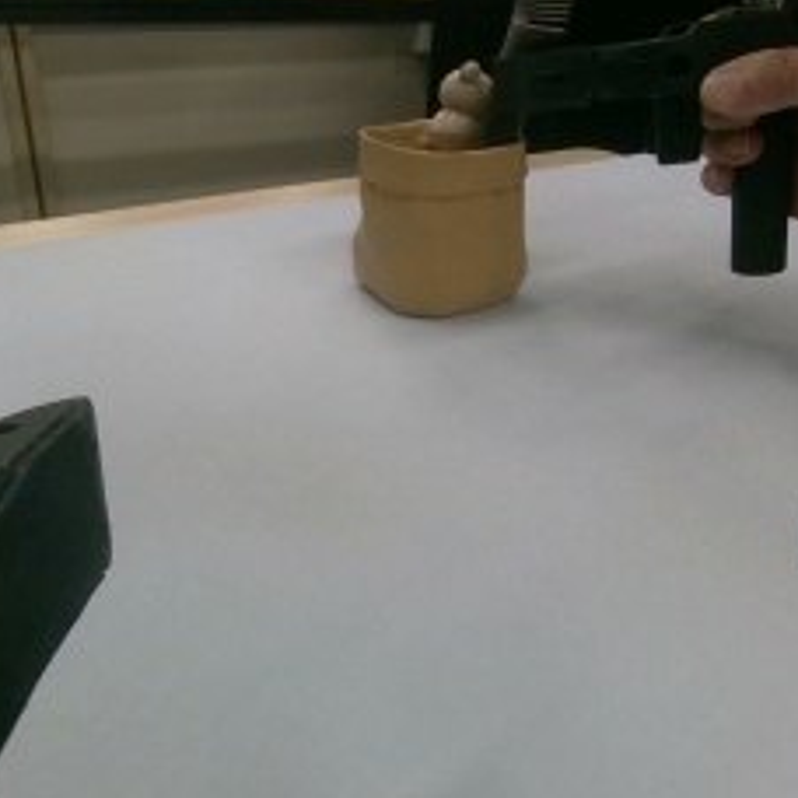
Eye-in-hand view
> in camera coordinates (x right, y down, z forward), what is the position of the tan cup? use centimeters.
(2.6, -6.3, 32.9)
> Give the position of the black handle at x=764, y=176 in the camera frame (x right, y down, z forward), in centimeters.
(16.3, -8.5, 31.9)
